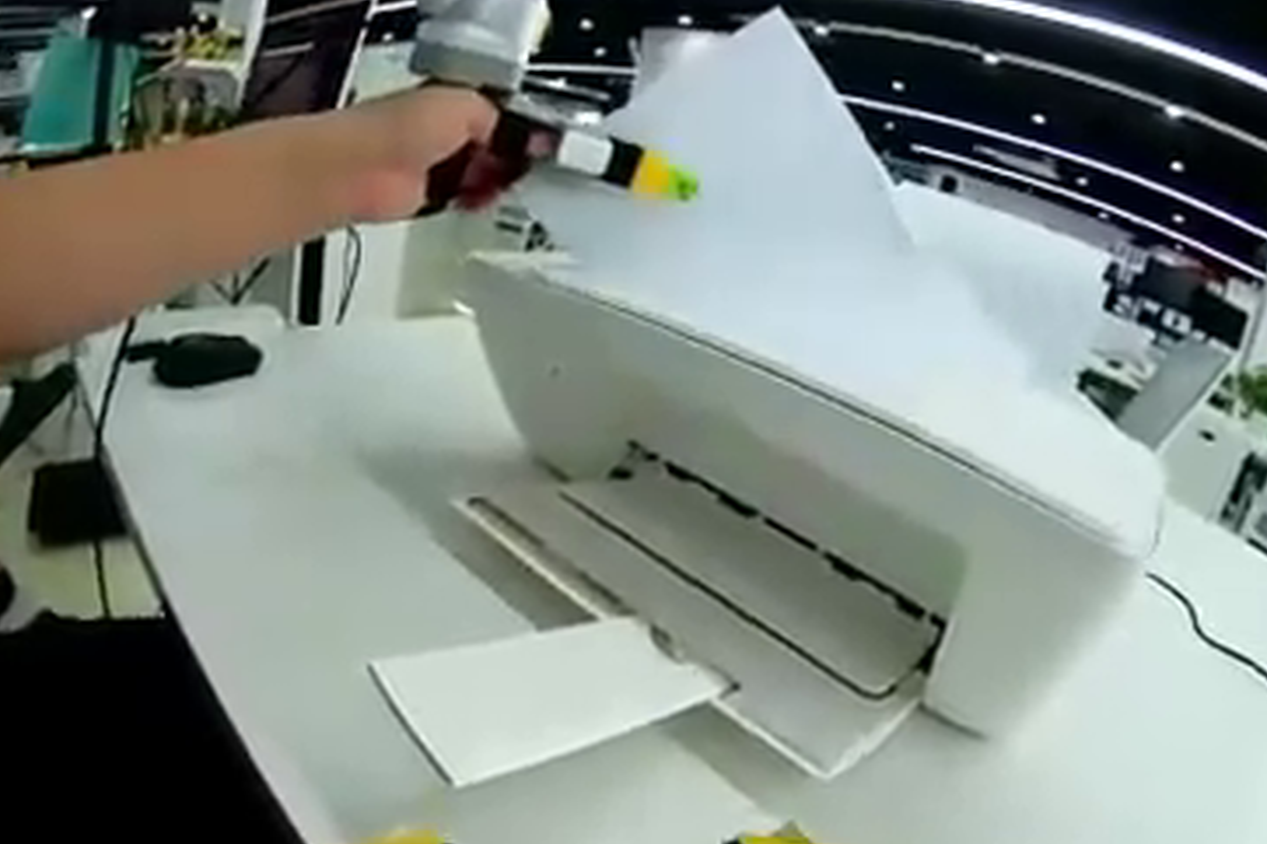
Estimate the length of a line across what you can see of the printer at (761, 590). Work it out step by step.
Actual size ≈ 14.5 cm
Edge pixels: (728, 715), (818, 379)
Apparent size = √((818 - 728)² + (715 - 379)²) = 348 px
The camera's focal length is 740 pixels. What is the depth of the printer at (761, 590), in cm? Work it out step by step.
Distance = focal length · actual size / apparent size = 740 · 14.5 / 348 = 30.8 cm
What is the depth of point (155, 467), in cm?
43.0
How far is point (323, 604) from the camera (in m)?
0.345
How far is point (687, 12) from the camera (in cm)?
433.5
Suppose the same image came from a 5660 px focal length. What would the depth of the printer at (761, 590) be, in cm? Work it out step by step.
Distance = focal length · actual size / apparent size = 5660 · 14.5 / 348 = 235.8 cm
